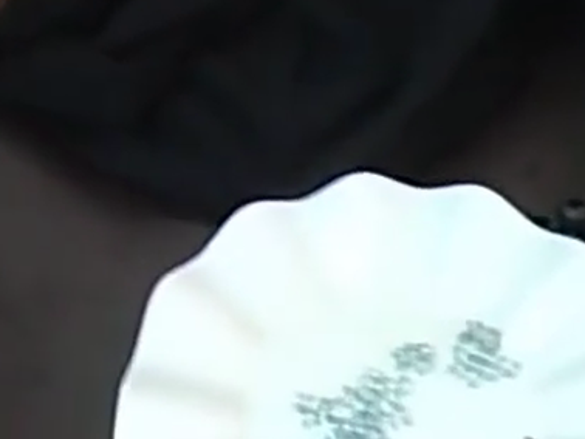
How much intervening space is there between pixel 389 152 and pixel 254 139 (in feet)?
0.185

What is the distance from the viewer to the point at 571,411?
0.383m

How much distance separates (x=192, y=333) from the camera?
40.2cm

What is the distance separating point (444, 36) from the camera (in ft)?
1.487

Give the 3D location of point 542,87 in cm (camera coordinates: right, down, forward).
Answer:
(10.9, -5.8, 46.1)

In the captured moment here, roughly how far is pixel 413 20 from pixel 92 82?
0.476 feet

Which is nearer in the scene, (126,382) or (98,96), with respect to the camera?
(126,382)

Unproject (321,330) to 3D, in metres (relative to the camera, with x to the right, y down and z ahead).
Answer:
(0.011, 0.042, 0.409)

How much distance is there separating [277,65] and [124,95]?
0.072 meters

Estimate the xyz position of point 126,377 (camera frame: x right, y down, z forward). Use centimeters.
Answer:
(-6.0, 5.7, 38.5)

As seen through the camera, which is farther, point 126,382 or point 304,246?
point 304,246

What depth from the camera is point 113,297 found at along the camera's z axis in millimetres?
432

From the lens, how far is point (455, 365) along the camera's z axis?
0.402m

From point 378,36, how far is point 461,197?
0.078m

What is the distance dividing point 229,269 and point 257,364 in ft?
0.132

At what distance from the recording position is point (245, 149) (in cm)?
43.6

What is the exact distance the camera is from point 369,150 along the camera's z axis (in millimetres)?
440

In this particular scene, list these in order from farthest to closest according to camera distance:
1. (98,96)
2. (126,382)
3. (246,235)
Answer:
(98,96) > (246,235) > (126,382)

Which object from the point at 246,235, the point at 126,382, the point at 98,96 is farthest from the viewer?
the point at 98,96

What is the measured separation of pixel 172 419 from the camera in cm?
38.1

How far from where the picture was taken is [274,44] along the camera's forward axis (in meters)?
0.445

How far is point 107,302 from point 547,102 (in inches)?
8.12
